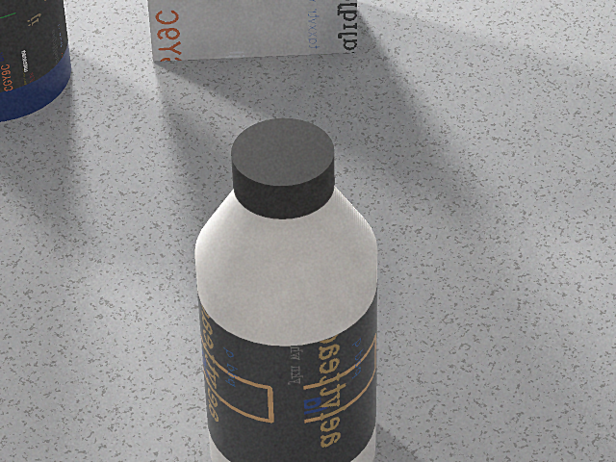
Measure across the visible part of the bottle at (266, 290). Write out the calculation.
True span ≈ 5.4 cm
Endpoints: (197, 290), (376, 290)
Apparent span = 376 - 197 = 179 px
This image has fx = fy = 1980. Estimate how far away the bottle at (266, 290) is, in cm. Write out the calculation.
Depth = focal length * true span / apparent span = 1980 * 5.4 / 179 = 59.7 cm
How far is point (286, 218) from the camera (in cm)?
57.1
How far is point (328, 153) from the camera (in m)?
0.573
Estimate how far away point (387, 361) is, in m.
0.690
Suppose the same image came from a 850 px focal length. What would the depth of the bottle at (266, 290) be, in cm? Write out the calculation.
Depth = focal length * true span / apparent span = 850 * 5.4 / 179 = 25.6 cm
